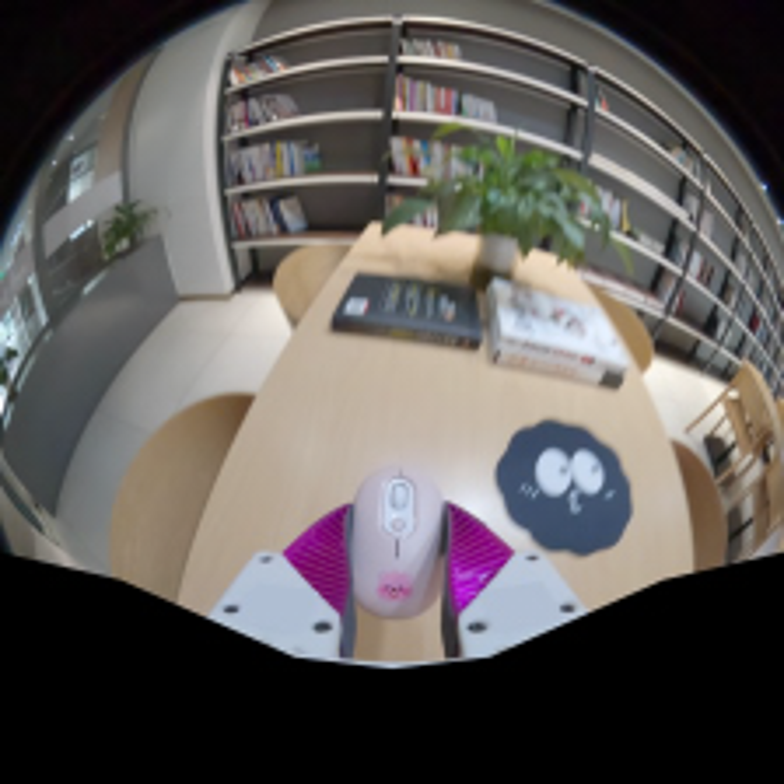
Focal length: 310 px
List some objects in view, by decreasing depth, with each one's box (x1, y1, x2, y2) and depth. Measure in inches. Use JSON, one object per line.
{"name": "white book", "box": [276, 196, 308, 234], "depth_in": 69.1}
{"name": "wooden chair", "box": [273, 245, 346, 326], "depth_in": 30.5}
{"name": "wooden chair", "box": [588, 284, 654, 371], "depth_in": 26.4}
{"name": "black book", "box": [332, 273, 483, 350], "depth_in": 20.2}
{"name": "white book", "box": [486, 276, 630, 385], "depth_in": 18.6}
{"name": "green potted plant", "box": [382, 122, 630, 287], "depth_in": 16.1}
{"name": "wooden chair", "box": [108, 396, 252, 602], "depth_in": 14.4}
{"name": "black mouse pad", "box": [497, 420, 630, 556], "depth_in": 13.1}

